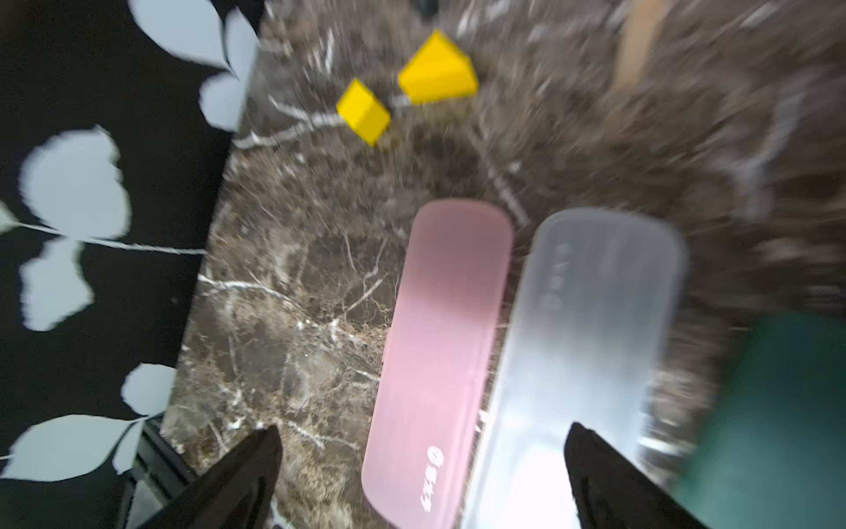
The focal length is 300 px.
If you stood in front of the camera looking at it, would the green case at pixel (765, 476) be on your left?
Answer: Yes.
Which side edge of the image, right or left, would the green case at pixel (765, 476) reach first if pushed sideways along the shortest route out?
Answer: Right.
